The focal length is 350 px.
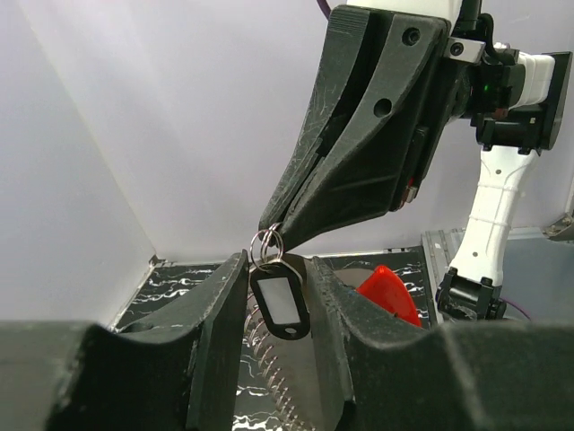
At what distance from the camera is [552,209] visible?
2.365 ft

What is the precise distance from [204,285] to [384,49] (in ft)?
0.447

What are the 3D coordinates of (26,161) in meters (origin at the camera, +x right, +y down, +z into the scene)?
(-0.511, -0.114, 0.698)

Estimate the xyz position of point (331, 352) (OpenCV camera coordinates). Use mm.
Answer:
(11, 30, 77)

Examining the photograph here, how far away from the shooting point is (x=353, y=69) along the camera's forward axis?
6.80 inches

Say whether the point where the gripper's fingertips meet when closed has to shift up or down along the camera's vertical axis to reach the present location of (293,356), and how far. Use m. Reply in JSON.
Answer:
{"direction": "down", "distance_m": 0.056}

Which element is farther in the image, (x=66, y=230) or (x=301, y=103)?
(x=66, y=230)

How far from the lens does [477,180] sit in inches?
28.16

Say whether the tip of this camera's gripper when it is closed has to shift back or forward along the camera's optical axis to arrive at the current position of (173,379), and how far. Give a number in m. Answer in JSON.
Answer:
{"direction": "back", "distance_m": 0.096}

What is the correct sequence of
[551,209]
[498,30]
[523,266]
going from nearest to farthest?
[498,30] → [523,266] → [551,209]

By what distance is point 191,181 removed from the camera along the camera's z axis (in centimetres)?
85.3

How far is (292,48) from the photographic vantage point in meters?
0.627

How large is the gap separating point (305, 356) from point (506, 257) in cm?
67.5

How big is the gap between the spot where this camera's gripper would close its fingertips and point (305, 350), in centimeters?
6.5

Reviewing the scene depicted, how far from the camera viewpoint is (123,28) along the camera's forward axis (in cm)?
65.9

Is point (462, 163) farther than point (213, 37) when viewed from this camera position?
Yes

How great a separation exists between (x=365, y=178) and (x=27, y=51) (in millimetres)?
812

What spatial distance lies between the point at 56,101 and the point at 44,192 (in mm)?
200

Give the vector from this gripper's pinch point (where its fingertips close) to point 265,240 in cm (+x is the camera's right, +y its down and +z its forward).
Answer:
(-0.5, -0.9, 1.2)

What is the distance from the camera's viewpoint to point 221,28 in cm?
62.7

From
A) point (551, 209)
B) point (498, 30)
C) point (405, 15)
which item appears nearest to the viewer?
point (405, 15)

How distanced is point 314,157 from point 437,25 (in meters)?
0.078

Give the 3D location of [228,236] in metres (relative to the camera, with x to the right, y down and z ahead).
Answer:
(-0.139, 0.050, 0.941)

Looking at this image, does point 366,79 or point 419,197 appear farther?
point 419,197

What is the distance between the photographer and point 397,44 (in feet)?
0.528

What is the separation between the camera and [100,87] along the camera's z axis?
749 mm

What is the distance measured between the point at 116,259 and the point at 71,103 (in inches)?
15.35
